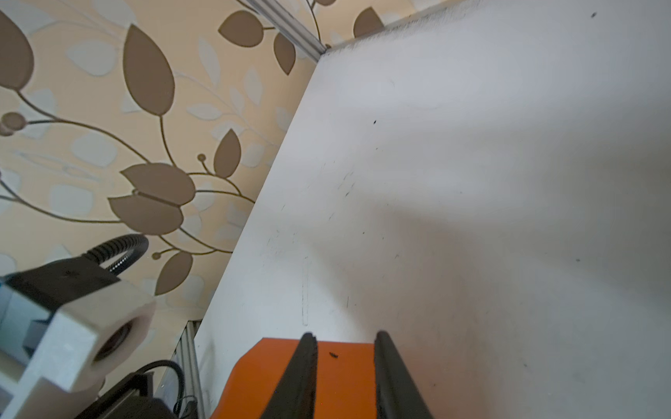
Question: How much farther from the viewer is pixel (160, 66) than pixel (107, 326)? Report lengths in centimetres. No need to be exact. Just the number.
Answer: 41

Question: Please give distance of pixel (212, 86) from pixel (458, 215). Report lengths in centimetres. No need to be exact. Just the number.
Answer: 58

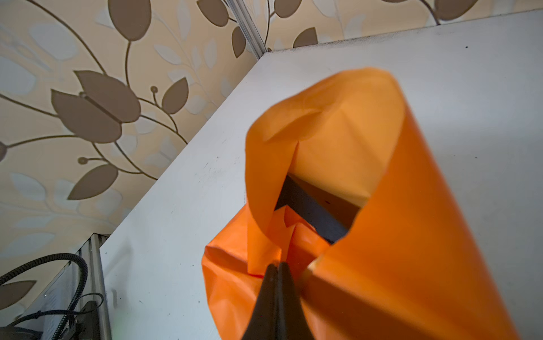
Question: How much farther from the viewer is pixel (115, 155) than pixel (434, 23)? Report lengths in centimetres. No need to be exact. Just the number.
Answer: 13

Question: Please give distance of pixel (446, 72) from pixel (322, 35). Report lengths in centimetres. No need to be exact. Just the number.
Answer: 34

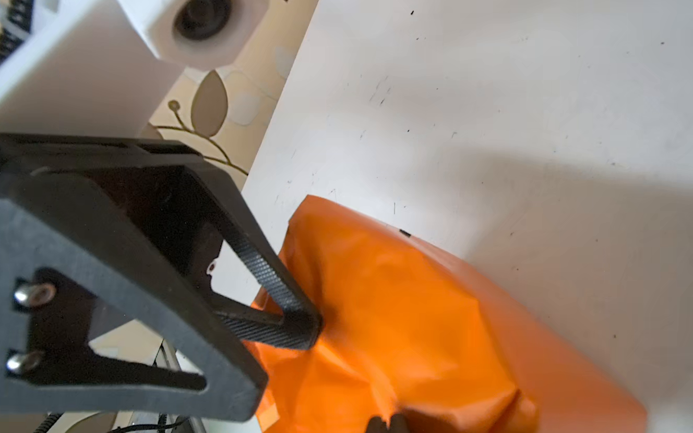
Question: How much farther from the viewer is pixel (684, 239) than pixel (21, 89)? Report lengths in centimetres. No need to be exact. Just the number.
Answer: 4

Question: Please give distance of pixel (21, 89) from pixel (547, 193). Report lengths in centimetres. No need to be exact. Just the number.
Answer: 24

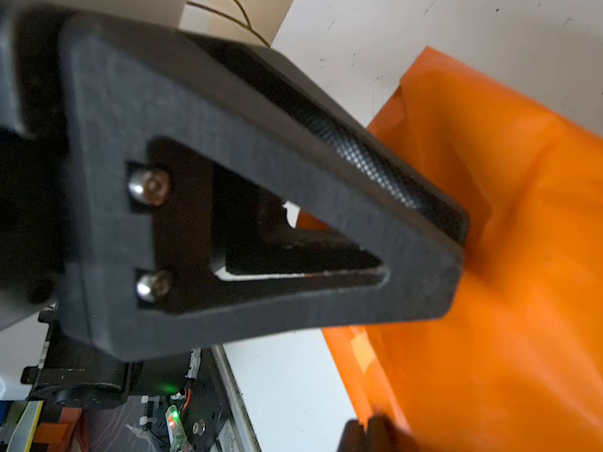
Question: How much farther from the viewer is pixel (140, 385) than pixel (301, 386)? Report lengths in centimetres. No need to be exact. Just the number.
Answer: 10

Question: Please give distance of pixel (73, 420) from pixel (140, 385). Report lengths in centimetres. No need to be exact. Just the number.
Answer: 37

